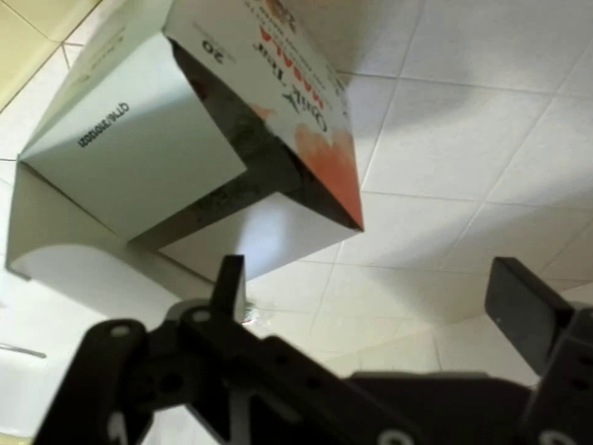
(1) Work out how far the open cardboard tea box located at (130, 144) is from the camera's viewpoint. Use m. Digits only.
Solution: 0.175
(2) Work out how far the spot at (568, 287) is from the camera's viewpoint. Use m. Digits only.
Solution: 0.509
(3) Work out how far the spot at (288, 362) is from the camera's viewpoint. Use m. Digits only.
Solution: 0.091
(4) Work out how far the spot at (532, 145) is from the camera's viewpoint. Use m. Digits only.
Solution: 0.350
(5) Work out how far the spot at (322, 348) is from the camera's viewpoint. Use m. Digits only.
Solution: 0.623
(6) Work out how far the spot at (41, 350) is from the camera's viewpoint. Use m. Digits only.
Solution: 1.023
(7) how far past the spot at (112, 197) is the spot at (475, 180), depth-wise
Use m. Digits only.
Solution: 0.186
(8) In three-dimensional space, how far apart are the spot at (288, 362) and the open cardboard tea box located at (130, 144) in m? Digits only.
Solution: 0.121
